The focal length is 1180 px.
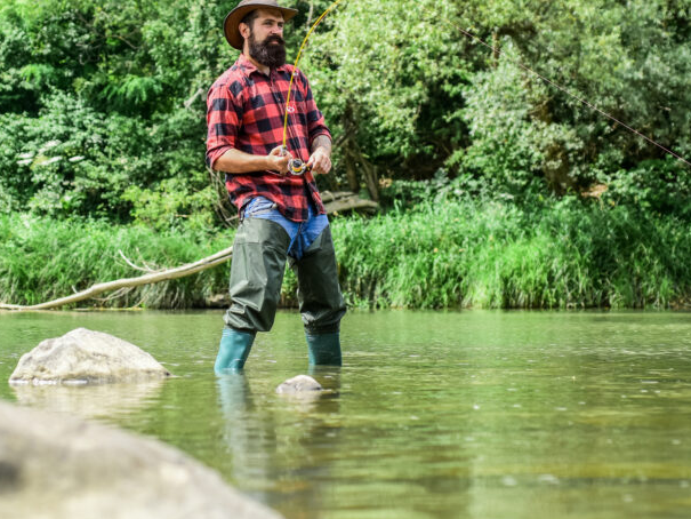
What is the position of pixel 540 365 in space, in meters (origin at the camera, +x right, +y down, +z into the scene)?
(1.20, 0.65, 7.20)

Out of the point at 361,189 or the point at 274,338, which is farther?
the point at 361,189

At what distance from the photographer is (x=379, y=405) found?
5181mm

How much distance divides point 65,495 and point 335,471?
126 cm

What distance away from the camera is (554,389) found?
18.9ft

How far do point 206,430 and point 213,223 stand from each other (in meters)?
21.2

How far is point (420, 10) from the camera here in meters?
17.5

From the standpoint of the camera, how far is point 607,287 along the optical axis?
17.9 m

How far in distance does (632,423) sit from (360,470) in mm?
1357

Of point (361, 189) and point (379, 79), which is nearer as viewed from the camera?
point (379, 79)

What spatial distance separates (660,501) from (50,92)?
27980 mm

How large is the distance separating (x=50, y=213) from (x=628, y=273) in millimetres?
13916

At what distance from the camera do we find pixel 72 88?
29.7 meters

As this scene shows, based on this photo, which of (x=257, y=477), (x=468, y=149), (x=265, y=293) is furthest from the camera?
(x=468, y=149)

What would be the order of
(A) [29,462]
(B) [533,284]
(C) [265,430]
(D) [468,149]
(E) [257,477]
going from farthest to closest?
(D) [468,149] > (B) [533,284] > (C) [265,430] > (E) [257,477] > (A) [29,462]

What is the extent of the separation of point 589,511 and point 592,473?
52 cm

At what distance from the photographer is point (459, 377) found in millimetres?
6496

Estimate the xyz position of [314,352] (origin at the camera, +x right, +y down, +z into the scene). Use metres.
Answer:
(-0.18, 0.56, 7.15)

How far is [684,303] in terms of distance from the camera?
703 inches

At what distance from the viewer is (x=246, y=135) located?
672cm

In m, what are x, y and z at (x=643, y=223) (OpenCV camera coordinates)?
(4.78, -0.58, 18.71)

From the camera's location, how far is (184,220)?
81.7 ft

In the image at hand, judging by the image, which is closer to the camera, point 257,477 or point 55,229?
point 257,477
